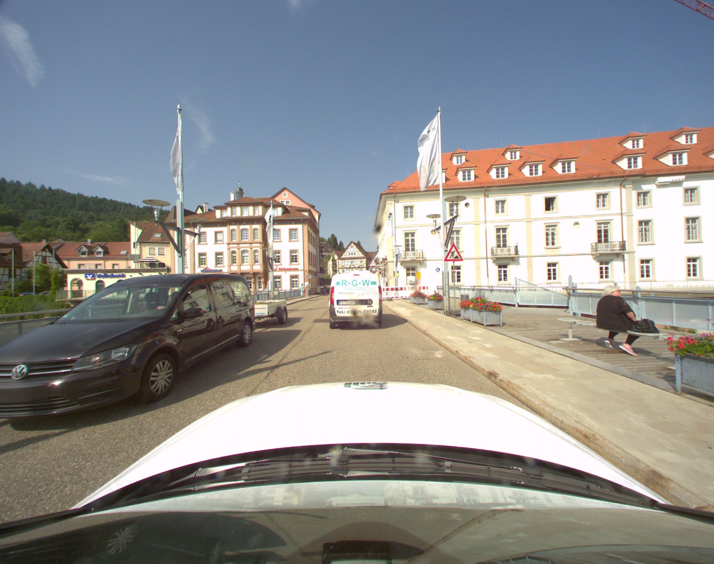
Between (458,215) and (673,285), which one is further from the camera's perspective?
(673,285)

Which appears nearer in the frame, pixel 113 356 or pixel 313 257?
pixel 113 356

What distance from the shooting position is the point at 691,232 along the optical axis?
24355mm

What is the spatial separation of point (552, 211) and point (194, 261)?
1713 inches

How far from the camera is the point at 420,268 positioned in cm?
2737

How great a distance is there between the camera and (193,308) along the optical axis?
15.1 ft

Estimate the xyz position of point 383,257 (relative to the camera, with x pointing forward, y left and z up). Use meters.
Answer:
(34.47, -2.71, 2.87)

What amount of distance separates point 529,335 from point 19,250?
249 ft

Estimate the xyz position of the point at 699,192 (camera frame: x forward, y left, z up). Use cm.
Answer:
(2415, -3049, 784)

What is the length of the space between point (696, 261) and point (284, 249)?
4338 centimetres

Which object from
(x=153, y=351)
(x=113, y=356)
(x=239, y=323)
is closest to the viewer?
(x=113, y=356)

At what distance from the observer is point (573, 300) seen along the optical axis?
9.71m

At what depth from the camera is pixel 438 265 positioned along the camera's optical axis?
2709cm

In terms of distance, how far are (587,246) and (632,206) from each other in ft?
16.9

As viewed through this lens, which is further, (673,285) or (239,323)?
(673,285)

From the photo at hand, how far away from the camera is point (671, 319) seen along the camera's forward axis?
673 cm

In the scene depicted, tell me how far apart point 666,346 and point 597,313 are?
2030 millimetres

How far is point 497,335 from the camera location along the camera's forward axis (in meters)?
6.74

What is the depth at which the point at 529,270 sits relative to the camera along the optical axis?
25.9 meters

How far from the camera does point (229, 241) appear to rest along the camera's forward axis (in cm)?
3636

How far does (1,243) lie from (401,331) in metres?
71.7

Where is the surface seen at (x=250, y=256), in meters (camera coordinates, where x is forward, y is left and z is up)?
(36.27, 15.15, 3.21)

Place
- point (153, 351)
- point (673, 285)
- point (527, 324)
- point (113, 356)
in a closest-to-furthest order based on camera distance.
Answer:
point (113, 356), point (153, 351), point (527, 324), point (673, 285)
